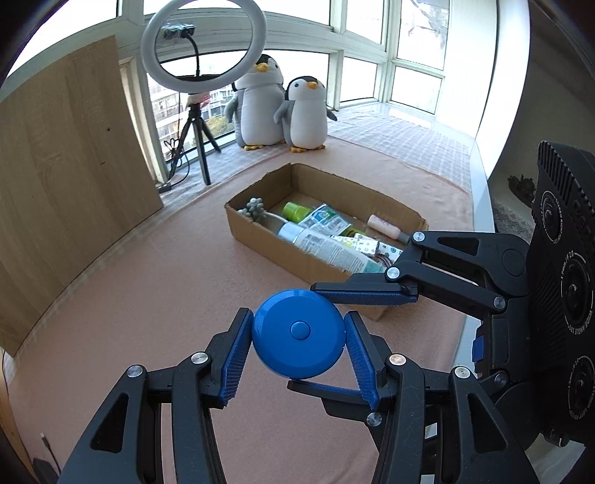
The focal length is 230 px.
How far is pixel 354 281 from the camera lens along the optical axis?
0.408 ft

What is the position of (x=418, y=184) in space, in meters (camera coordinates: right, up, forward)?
(0.302, 0.175, 0.502)

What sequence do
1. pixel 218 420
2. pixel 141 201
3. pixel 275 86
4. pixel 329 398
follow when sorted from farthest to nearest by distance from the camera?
1. pixel 275 86
2. pixel 141 201
3. pixel 218 420
4. pixel 329 398

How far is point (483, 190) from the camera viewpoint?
546mm

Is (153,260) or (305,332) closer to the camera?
(305,332)

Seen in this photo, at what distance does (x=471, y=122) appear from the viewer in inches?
42.19

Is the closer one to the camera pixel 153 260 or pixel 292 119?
pixel 153 260

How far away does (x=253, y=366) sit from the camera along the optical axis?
8.99 inches

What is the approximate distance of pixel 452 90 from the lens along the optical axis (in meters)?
1.03

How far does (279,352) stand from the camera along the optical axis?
104 mm

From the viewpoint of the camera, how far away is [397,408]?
0.177 ft

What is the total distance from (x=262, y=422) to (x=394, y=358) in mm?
186

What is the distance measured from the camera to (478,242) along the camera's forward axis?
0.10 metres

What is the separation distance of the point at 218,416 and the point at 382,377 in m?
0.21

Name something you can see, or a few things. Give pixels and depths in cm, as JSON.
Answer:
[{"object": "round blue disc", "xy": [297, 333], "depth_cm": 10.9}, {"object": "cardboard box", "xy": [261, 241], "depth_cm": 30.7}, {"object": "pink cloth", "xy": [148, 298], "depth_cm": 27.7}]

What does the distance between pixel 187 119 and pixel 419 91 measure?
1666 mm

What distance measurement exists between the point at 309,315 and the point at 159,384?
7.9 centimetres

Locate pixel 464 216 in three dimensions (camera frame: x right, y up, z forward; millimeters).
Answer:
(386, 86, 426)
